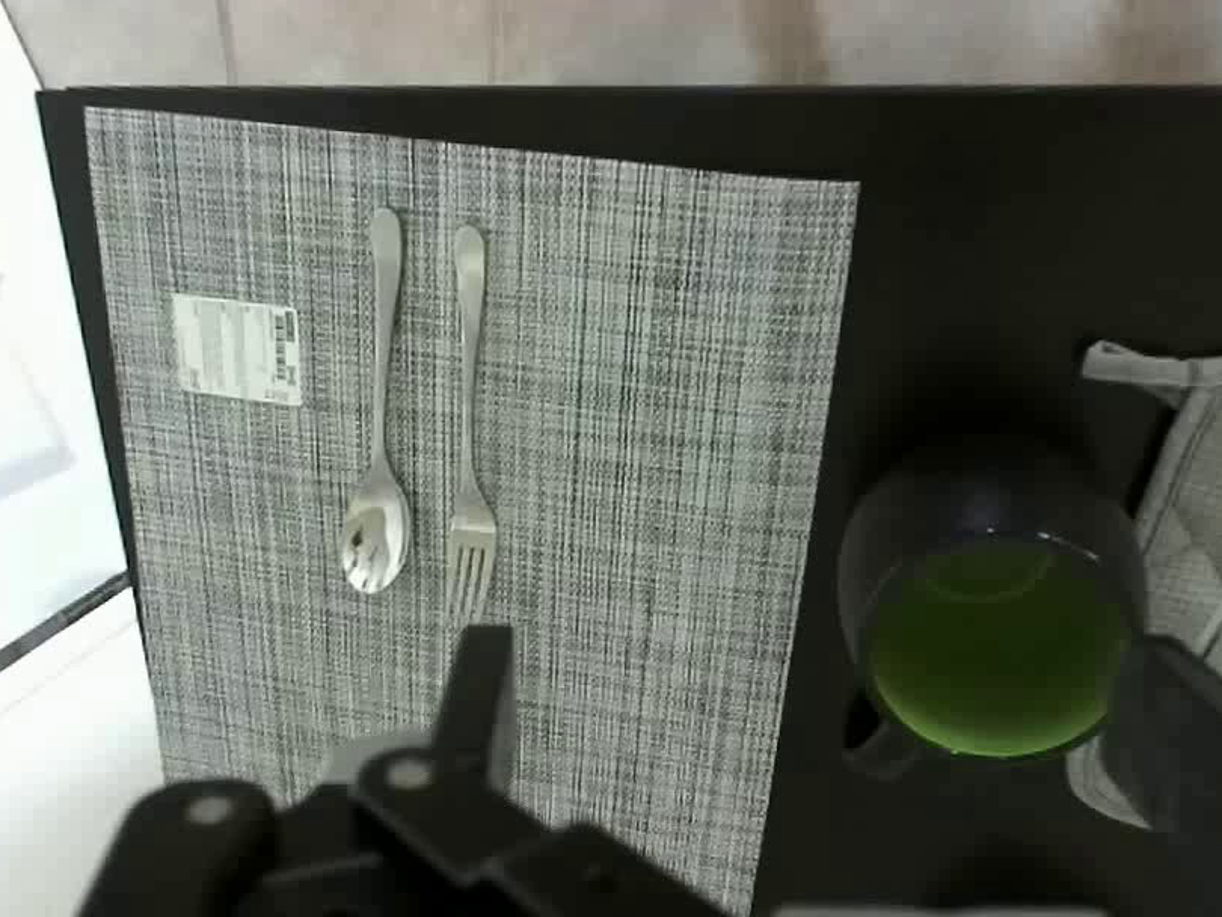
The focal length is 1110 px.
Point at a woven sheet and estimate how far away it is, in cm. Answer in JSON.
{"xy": [666, 269], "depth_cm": 44.5}
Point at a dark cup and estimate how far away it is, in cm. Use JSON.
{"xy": [1053, 593], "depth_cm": 39.2}
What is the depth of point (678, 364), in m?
0.459
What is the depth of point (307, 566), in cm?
54.7
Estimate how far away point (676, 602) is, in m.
0.504
